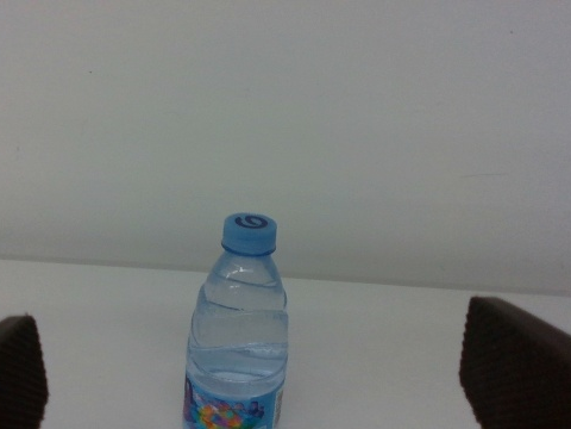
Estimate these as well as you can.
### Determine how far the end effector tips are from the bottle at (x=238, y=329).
0.235 m from the fingertips.

